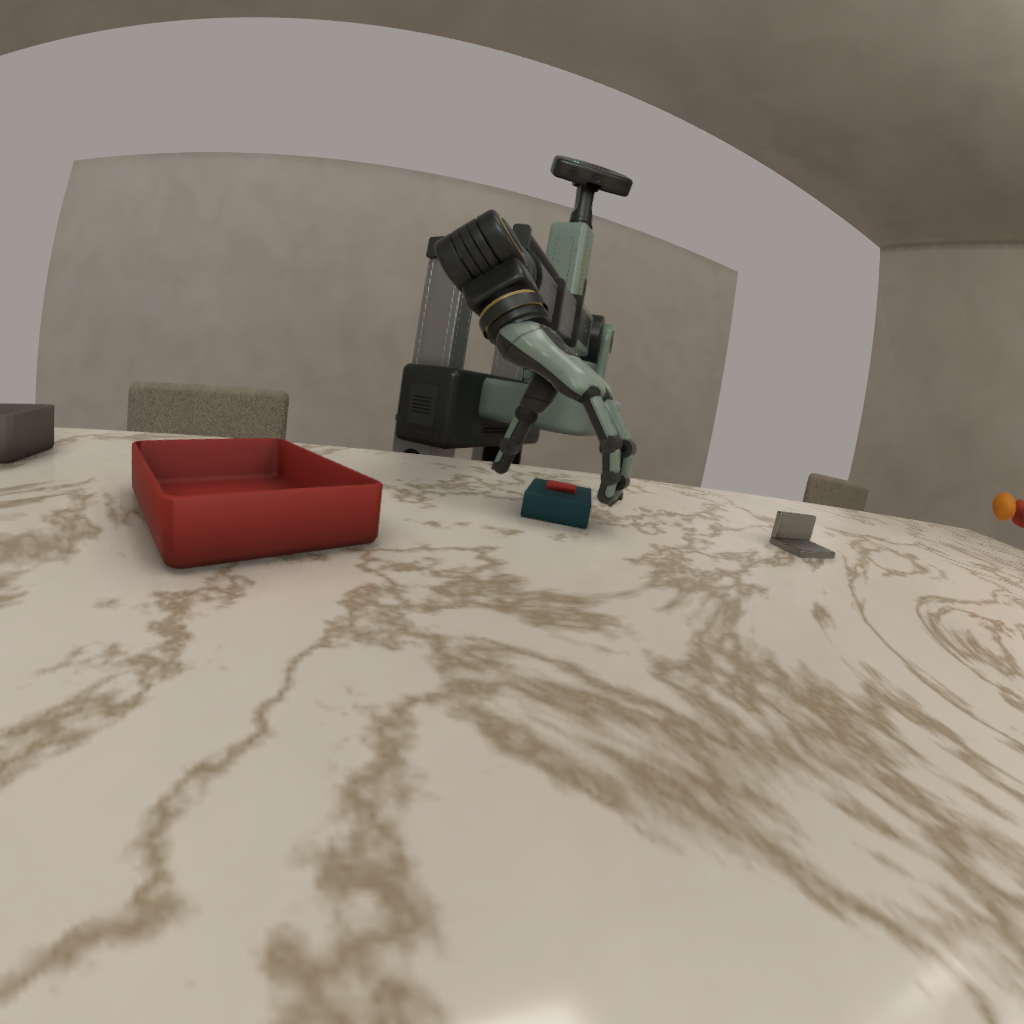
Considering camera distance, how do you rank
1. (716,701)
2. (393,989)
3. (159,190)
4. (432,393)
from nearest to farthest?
(393,989) → (716,701) → (432,393) → (159,190)

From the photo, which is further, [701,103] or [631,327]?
[631,327]

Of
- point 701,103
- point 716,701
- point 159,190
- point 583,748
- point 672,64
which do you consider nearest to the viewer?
point 583,748

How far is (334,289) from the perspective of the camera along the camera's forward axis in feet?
11.171

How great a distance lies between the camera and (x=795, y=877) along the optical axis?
0.098m

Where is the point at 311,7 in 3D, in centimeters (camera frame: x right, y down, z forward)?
(-86.8, -218.4, 123.4)

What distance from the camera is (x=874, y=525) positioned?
0.839 metres

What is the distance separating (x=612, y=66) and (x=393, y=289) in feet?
7.838

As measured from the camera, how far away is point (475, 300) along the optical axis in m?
0.422

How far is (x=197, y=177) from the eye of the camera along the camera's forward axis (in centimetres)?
275.4

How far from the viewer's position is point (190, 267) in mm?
2978

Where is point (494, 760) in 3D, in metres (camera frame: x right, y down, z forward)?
(-0.005, 0.077, 0.142)

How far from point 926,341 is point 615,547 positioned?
3.473 m

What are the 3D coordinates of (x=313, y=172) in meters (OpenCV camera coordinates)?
(-1.549, -2.649, 3.055)

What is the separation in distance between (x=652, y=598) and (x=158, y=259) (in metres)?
4.335

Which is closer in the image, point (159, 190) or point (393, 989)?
point (393, 989)

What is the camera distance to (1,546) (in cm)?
17.9

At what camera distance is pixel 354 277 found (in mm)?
3424

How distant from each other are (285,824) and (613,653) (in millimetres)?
162

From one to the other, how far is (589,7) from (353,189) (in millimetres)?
2557

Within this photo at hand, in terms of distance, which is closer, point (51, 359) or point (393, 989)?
point (393, 989)

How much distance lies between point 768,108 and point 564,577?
2.643 m

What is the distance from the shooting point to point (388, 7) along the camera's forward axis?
1.293 metres
